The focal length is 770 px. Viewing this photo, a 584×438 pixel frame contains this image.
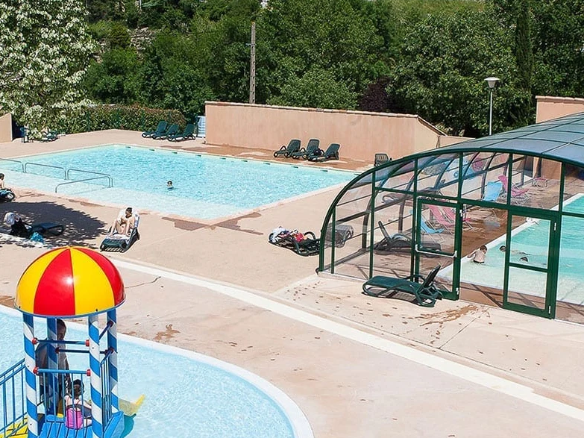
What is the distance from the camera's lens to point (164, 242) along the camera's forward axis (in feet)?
64.0

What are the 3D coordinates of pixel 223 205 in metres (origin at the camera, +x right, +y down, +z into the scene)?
(-2.25, -0.44, 25.03)

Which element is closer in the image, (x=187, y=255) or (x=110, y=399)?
(x=110, y=399)

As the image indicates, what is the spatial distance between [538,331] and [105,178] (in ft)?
63.7

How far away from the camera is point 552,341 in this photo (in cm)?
1350

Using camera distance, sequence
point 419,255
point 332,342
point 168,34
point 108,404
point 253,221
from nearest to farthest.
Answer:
point 108,404 → point 332,342 → point 419,255 → point 253,221 → point 168,34

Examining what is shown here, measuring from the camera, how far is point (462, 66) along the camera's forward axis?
36.7m

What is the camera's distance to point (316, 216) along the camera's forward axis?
22.8m

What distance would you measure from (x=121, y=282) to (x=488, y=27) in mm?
32713

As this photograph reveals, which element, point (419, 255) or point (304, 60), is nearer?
point (419, 255)

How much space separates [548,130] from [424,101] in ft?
69.1

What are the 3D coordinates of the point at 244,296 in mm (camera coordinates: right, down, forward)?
(-964, 1547, 15474)

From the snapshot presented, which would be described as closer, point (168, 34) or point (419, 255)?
point (419, 255)

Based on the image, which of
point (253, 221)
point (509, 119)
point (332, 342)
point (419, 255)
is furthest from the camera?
point (509, 119)

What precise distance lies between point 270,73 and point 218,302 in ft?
103

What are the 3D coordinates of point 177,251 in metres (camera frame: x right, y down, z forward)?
(-2.79, 0.78, 18.70)

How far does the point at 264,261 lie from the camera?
1800cm

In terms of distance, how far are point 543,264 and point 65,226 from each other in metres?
12.8

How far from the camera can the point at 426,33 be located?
3731 cm

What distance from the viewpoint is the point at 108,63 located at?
4944cm

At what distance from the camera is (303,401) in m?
11.1

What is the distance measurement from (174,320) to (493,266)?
681 cm

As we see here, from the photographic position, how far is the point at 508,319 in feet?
47.5
